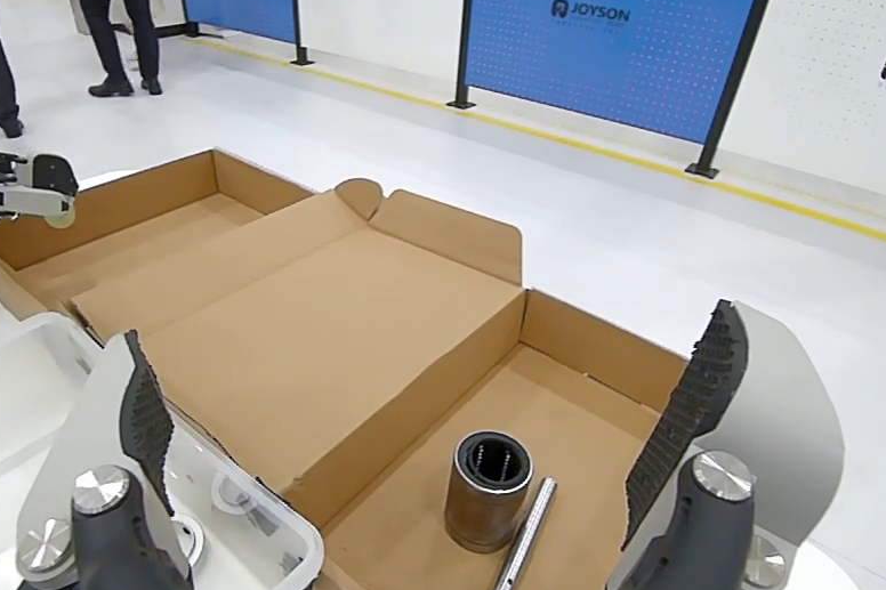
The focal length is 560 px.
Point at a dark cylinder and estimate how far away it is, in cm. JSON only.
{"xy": [485, 487], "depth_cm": 33.9}
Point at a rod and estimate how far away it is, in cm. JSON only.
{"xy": [521, 550], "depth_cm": 36.8}
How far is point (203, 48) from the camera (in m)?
4.05
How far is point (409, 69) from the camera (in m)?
3.39
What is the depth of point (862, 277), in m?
1.91
